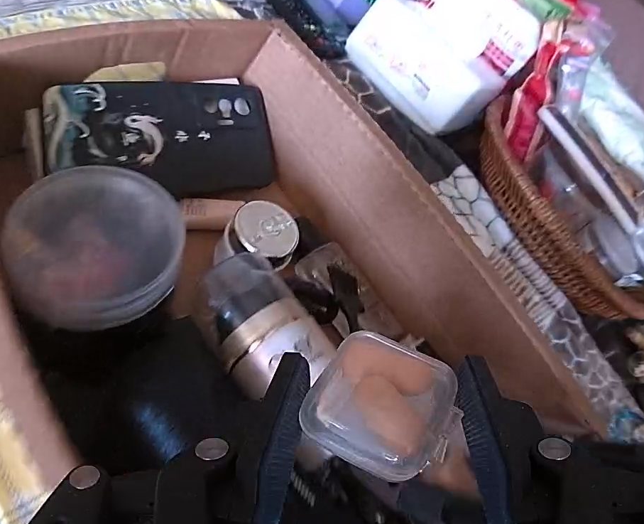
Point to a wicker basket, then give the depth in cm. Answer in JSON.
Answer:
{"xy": [549, 232], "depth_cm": 37.0}

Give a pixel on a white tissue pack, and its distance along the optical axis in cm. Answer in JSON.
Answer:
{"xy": [421, 68], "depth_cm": 43.1}

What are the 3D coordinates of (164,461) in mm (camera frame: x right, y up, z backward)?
(-52, -62, -123)

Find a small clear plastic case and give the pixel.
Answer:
[378, 402]

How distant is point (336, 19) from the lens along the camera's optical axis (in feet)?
1.579

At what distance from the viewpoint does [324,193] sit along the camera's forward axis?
29.1 centimetres

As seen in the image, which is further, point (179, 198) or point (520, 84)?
point (520, 84)

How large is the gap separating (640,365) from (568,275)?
190 mm

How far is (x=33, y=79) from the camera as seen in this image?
7.45 inches

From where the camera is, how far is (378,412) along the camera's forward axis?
10.3 centimetres

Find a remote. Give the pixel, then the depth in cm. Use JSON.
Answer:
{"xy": [300, 4], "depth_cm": 47.1}

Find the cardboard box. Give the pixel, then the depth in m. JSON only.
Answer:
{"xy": [364, 168], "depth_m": 0.262}

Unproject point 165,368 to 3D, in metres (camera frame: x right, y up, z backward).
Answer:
(-0.058, -0.038, -0.149)

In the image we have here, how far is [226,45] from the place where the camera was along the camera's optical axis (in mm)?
270

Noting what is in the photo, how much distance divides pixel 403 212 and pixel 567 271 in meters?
0.235

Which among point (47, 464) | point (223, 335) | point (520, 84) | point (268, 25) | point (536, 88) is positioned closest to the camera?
point (47, 464)

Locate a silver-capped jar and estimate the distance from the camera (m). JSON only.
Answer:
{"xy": [265, 228], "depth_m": 0.233}

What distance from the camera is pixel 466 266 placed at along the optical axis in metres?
0.235

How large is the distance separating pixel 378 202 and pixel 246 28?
0.493ft

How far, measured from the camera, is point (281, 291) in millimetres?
199

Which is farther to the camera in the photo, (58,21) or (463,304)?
(58,21)

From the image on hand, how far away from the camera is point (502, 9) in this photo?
1.365ft

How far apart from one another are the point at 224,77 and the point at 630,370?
53.8cm
